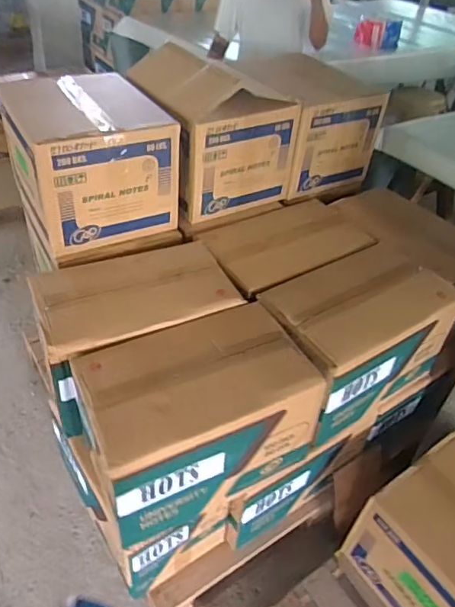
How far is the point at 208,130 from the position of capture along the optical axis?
1362mm

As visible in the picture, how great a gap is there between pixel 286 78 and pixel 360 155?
2.074 feet

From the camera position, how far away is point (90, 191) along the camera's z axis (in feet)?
4.12

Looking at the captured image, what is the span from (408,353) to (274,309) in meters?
0.40

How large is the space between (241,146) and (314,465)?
3.150ft

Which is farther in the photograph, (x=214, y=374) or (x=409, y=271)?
(x=409, y=271)

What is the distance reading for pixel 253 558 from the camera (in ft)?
5.14

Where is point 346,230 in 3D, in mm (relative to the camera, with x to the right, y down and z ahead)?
(387, -238, 1611)

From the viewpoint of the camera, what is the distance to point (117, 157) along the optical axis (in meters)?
1.24

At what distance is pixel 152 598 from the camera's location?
1.40 metres

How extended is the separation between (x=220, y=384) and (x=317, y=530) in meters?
0.86

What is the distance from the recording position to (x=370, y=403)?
1.44 m

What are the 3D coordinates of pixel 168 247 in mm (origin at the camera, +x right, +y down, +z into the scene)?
(-171, -164, 1432)

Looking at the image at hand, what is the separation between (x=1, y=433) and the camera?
6.453ft

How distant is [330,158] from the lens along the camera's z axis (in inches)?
68.11

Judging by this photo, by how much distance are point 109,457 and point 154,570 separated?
53.9 centimetres

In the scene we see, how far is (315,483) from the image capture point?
1.57 m

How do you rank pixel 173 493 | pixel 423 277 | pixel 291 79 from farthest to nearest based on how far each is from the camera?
pixel 291 79 → pixel 423 277 → pixel 173 493

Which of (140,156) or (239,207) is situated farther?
(239,207)

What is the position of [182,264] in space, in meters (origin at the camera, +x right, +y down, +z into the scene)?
(-0.127, -0.111, 1.389)

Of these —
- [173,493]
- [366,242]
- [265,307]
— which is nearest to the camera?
[173,493]

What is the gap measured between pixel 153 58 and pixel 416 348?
3.949 feet

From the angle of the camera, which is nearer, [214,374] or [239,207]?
[214,374]
